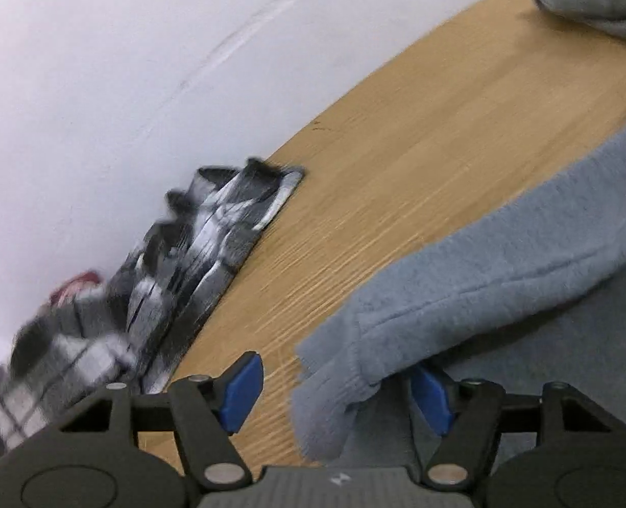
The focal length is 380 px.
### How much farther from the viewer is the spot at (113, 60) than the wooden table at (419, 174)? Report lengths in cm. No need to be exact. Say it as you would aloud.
twelve centimetres

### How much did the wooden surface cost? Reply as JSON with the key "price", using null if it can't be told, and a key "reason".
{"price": null, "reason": "The photo can't show what it cost."}

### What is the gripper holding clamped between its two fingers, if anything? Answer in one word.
Nothing

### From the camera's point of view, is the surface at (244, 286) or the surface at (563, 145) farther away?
the surface at (244, 286)

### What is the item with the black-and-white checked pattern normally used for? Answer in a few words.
Probably wearing as clothing

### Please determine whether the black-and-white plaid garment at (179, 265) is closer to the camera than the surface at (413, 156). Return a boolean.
false

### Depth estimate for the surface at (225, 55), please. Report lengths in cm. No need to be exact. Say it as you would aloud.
forty-four centimetres

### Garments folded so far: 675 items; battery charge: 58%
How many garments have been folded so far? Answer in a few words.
675 items

